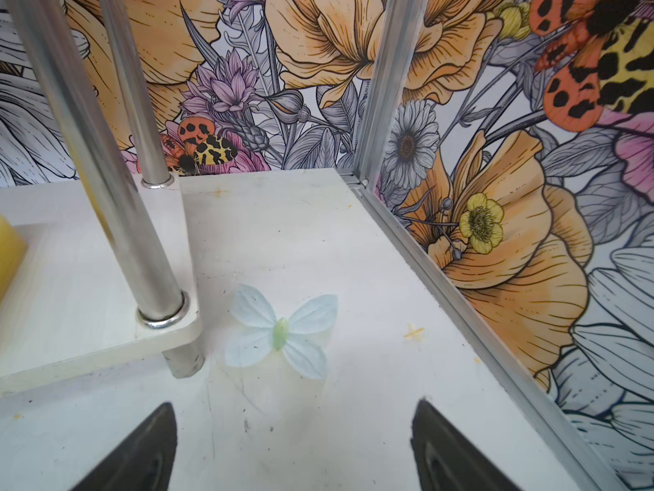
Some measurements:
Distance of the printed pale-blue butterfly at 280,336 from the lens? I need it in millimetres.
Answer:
238 mm
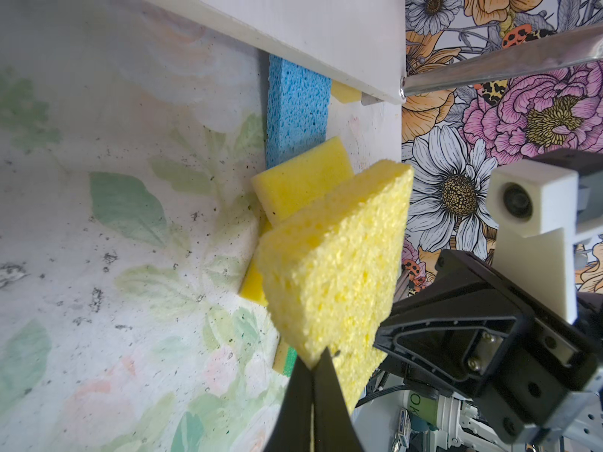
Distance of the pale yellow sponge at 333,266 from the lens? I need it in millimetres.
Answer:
72 mm
